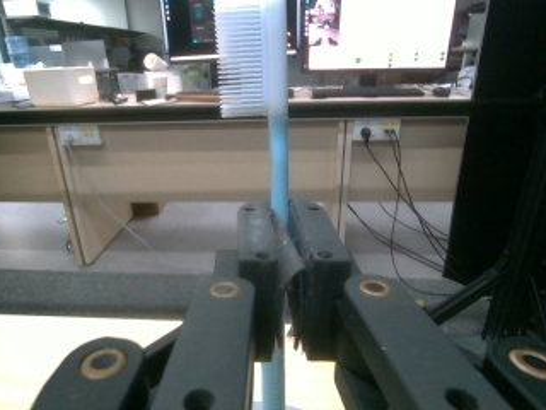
whats closer to the camera the toothbrush at (258, 69) or pixel (342, 29)
Tell me briefly.
=> The toothbrush at (258, 69) is closest.
What's the camera depth reading for pixel (297, 33)? Report lengths in metres. No need to be exact. Tell me briefly.
=> I'd say 1.6 m.
Check whether the distance from the camera to pixel (369, 209) is below 4 m.
=> yes
Of pixel (505, 204) and pixel (29, 210), which one is farther from the camera? Tell me briefly.
=> Pixel (29, 210) lies farther out.
Give the depth of pixel (362, 46) relative to the camera. Report lengths in metres. No need to be exact. Tell me briefly.
=> About 1.6 m from the camera.
